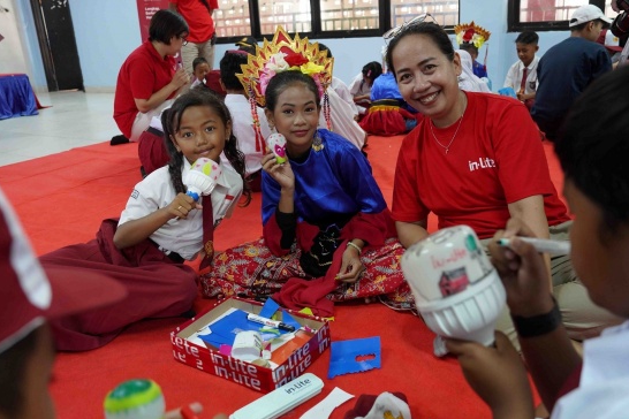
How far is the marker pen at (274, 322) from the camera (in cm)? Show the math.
Opposite edges: (247, 316), (296, 329)
Physical size across the view ~ 16.5 cm
Apparent size = sqrt((296 - 247)**2 + (329 - 316)**2) = 51 px
Focal length ~ 570 px
Depth = focal length * physical size / apparent size = 570 * 16.5 / 51 = 184.4 cm
